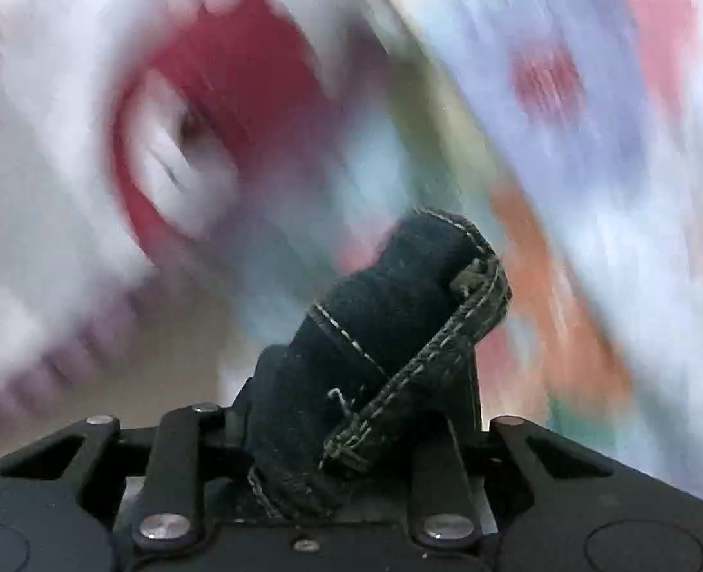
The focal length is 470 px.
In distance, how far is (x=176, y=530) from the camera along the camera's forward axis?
0.054 metres

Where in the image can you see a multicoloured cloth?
(631,91)

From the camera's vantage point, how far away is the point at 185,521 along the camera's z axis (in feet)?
0.184

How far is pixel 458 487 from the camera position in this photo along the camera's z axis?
6.7 centimetres

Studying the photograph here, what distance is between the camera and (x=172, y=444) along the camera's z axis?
0.079 metres

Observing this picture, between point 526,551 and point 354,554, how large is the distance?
0.073ft

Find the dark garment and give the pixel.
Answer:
(393, 349)

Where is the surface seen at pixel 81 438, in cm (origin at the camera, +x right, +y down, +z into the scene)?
(-5.1, 3.0, 7.7)

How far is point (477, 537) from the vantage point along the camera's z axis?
5.6 centimetres

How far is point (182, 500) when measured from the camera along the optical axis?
0.201 feet

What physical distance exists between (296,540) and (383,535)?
0.037ft

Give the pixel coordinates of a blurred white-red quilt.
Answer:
(19,123)

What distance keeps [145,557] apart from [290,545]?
0.74 inches

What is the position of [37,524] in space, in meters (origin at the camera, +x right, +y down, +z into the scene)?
(-0.042, 0.033, 0.048)

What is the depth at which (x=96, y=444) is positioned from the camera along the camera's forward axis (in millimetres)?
75

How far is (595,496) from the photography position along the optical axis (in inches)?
2.43
